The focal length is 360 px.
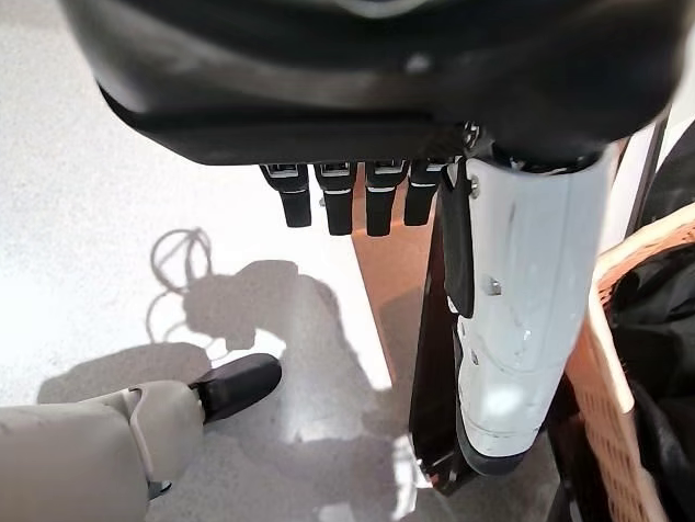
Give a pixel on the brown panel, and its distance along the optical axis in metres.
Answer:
(424, 361), 0.417 metres

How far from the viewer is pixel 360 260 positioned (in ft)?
1.907

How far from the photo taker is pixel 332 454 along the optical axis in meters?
0.486

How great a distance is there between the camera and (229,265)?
518 mm

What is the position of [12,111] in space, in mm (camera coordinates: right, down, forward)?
(-461, -207, 494)

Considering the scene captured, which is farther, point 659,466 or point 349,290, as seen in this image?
point 349,290

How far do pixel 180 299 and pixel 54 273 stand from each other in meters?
0.151

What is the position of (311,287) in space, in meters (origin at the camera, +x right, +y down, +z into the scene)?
(-0.055, 0.041, 0.544)

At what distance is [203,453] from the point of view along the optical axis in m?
0.448

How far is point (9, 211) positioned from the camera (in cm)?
46.1

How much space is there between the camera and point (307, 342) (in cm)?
51.8

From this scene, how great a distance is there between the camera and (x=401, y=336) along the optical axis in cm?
56.1

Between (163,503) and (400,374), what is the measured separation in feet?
1.111

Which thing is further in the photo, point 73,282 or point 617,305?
point 73,282

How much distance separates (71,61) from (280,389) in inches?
22.56

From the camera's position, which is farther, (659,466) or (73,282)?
(73,282)

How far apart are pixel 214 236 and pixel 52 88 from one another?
1.030ft

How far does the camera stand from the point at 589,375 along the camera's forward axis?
0.225 metres
